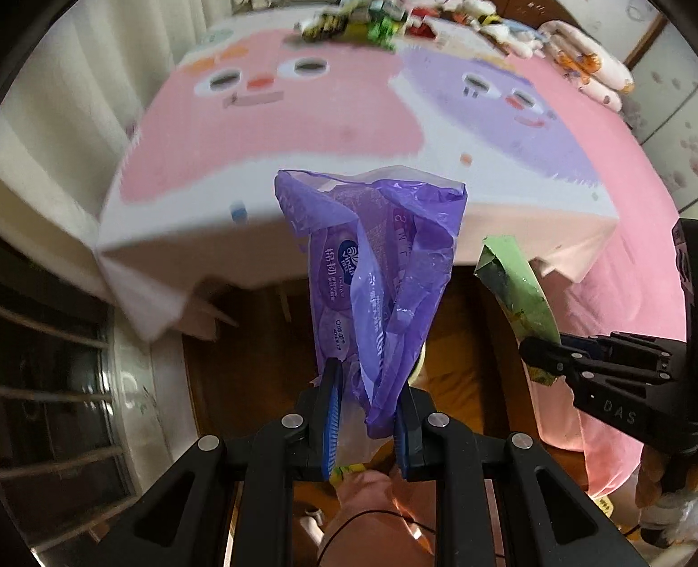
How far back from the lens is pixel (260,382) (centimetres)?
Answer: I'd say 72.5 cm.
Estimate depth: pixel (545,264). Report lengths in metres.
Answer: 0.390 m or so.
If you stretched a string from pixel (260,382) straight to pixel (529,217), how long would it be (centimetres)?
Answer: roughly 74.3 cm
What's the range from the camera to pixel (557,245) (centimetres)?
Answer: Approximately 33.2 cm.
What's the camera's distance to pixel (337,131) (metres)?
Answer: Estimated at 0.237 m.
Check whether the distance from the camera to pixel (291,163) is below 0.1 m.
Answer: nope
